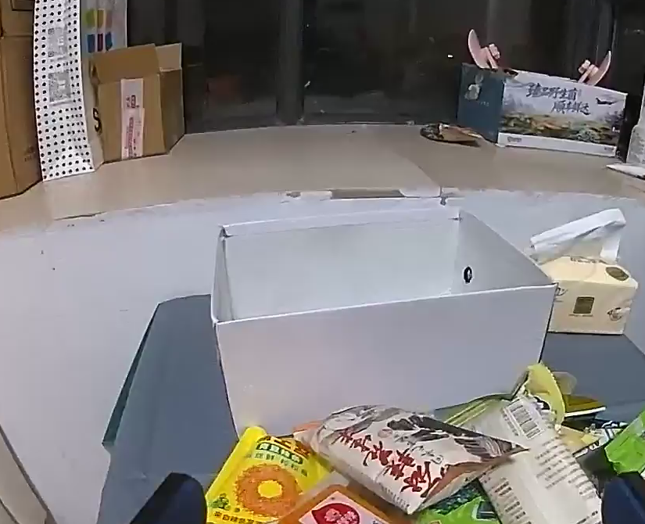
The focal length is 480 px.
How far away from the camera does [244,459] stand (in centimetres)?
34.0

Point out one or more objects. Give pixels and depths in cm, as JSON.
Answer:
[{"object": "dotted bag", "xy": [61, 69], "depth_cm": 71.6}, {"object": "long white pack", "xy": [553, 514], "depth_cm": 23.1}, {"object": "open white box", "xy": [378, 328], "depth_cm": 36.3}, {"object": "yellow pack", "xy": [259, 480], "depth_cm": 31.6}]

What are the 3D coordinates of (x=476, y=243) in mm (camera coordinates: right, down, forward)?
(175, -23, 532)

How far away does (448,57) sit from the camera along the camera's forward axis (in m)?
1.065

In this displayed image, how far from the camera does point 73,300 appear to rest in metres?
0.615

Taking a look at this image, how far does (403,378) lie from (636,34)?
105.3 cm

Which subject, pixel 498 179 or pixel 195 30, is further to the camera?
pixel 195 30

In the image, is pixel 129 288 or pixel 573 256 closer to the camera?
pixel 573 256

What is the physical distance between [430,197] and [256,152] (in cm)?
34.7

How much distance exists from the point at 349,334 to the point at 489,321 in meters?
0.121

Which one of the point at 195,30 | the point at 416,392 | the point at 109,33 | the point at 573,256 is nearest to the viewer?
the point at 416,392

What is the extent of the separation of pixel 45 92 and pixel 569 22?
3.899ft

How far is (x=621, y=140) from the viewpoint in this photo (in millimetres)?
904

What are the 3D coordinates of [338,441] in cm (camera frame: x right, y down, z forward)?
(0.9, 11.8, 30.2)

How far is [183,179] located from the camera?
684 mm

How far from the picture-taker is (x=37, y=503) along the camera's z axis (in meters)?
0.761

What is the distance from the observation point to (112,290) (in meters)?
0.616

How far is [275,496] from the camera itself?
30.3 centimetres
